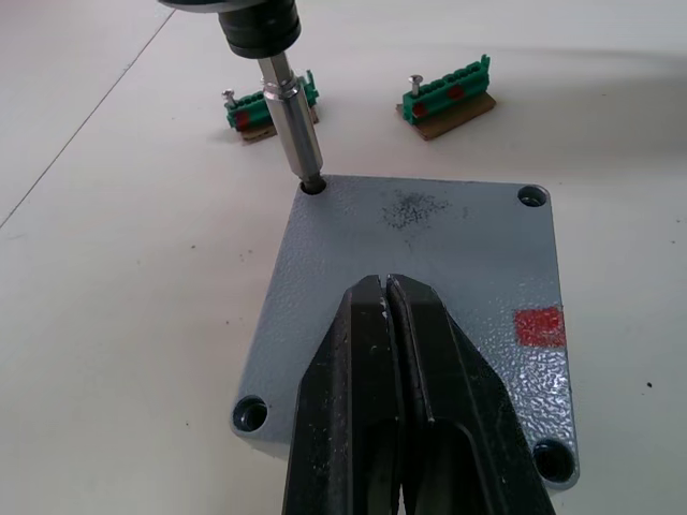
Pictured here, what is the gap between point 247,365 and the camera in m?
0.097

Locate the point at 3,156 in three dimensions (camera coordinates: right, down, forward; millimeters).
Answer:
(-193, -57, 235)

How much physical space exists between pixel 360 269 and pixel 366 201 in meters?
0.022

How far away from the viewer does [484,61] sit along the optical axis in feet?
0.678

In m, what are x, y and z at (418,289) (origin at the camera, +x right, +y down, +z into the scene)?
(0.016, 0.007, 0.093)

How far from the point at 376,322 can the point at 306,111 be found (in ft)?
0.194

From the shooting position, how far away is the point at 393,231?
11.4 cm

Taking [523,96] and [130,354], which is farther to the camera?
[523,96]

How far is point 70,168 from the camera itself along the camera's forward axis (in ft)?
0.734

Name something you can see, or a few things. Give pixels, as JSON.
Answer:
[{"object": "lid", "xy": [428, 279]}]

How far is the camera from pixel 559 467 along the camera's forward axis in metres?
0.082

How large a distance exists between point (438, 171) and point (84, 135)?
0.198 m

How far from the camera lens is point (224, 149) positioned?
0.218 metres

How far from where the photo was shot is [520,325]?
0.097 meters

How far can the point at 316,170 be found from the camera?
0.386 feet

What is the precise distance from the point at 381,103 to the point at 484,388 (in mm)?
188

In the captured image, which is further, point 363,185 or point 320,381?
point 363,185

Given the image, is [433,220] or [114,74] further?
[114,74]
